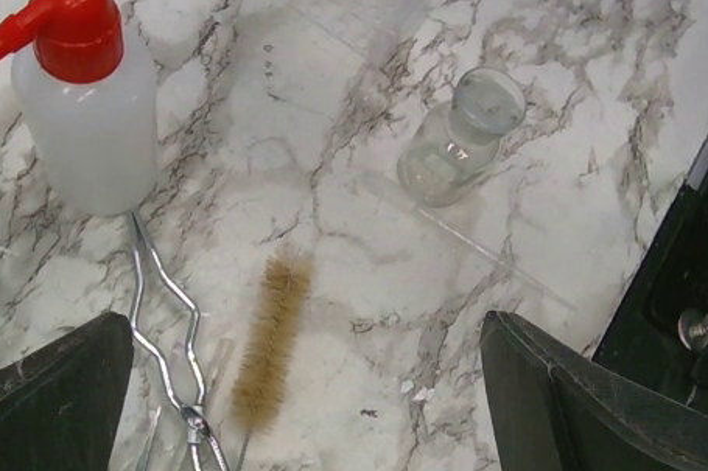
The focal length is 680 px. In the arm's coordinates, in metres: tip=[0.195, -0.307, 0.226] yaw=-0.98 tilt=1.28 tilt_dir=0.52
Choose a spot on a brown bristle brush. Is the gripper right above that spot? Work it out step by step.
Brown bristle brush: at (288, 274)
Going straight down, the gripper lands at: (228, 441)
Offset right in the image ≈ 0.027 m
Offset up in the image ≈ 0.089 m
Image right, in the arm's axes = (cos(yaw), sin(yaw)) = (cos(-0.98), sin(-0.98)) = (0.557, -0.830)
Image up, in the arm's axes = (-sin(yaw), cos(yaw)) = (0.830, 0.557)
Move = offset right * image right + offset up * image up = 0.027 * (0.557, -0.830) + 0.089 * (0.830, 0.557) = (0.089, 0.027) m
Target = tip + move = (0.195, -0.307) + (0.089, 0.027) = (0.284, -0.280) m
Distance to move = sqrt(0.089^2 + 0.027^2) = 0.093 m
Lined up (within 0.02 m)? 0.093 >= 0.02, so no
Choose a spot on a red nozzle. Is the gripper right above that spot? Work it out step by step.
Red nozzle: at (67, 20)
Going straight down, the gripper lands at: (228, 441)
Offset right in the image ≈ -0.076 m
Offset up in the image ≈ 0.125 m
Image right, in the arm's axes = (cos(yaw), sin(yaw)) = (cos(-0.98), sin(-0.98)) = (0.557, -0.830)
Image up, in the arm's axes = (-sin(yaw), cos(yaw)) = (0.830, 0.557)
Move = offset right * image right + offset up * image up = -0.076 * (0.557, -0.830) + 0.125 * (0.830, 0.557) = (0.061, 0.133) m
Target = tip + move = (0.195, -0.307) + (0.061, 0.133) = (0.256, -0.174) m
Distance to move = sqrt(0.061^2 + 0.133^2) = 0.146 m
Lined up (within 0.02 m)? 0.146 >= 0.02, so no
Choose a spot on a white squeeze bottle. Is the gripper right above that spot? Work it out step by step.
White squeeze bottle: at (86, 75)
Going straight down, the gripper lands at: (228, 441)
Offset right in the image ≈ -0.072 m
Offset up in the image ≈ 0.122 m
Image right, in the arm's axes = (cos(yaw), sin(yaw)) = (cos(-0.98), sin(-0.98)) = (0.557, -0.830)
Image up, in the arm's axes = (-sin(yaw), cos(yaw)) = (0.830, 0.557)
Move = offset right * image right + offset up * image up = -0.072 * (0.557, -0.830) + 0.122 * (0.830, 0.557) = (0.061, 0.128) m
Target = tip + move = (0.195, -0.307) + (0.061, 0.128) = (0.256, -0.179) m
Distance to move = sqrt(0.061^2 + 0.128^2) = 0.142 m
Lined up (within 0.02 m)? 0.142 >= 0.02, so no
